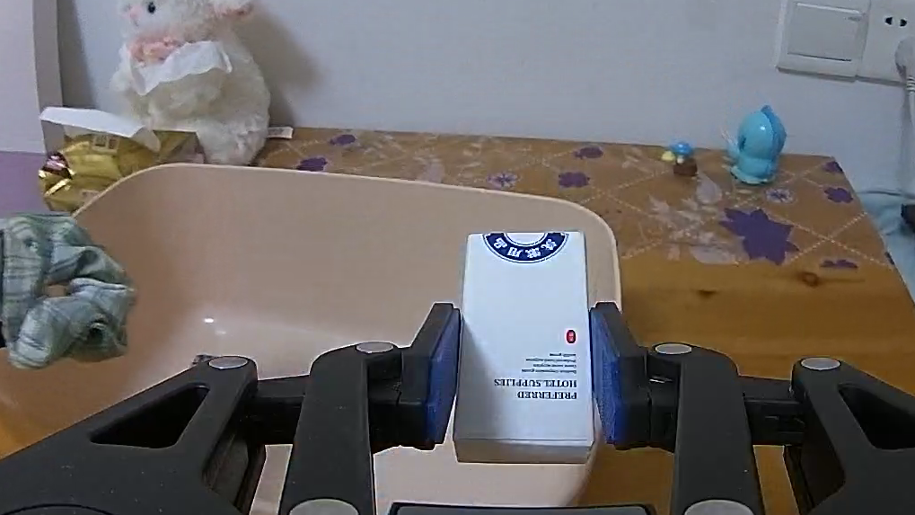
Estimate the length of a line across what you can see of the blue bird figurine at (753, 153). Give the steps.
Physical span ≈ 7.6 cm
Endpoints: (744, 184), (767, 105)
Apparent span = √((767 - 744)² + (184 - 105)²) = 82 px
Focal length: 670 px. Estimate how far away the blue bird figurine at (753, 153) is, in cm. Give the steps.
Depth = focal length · physical span / apparent span = 670 · 7.6 / 82 = 62.1 cm
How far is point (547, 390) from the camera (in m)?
0.129
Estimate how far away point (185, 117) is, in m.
0.563
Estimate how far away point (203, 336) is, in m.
0.408
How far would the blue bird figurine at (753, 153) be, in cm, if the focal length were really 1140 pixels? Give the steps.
Depth = focal length · physical span / apparent span = 1140 · 7.6 / 82 = 105.7 cm
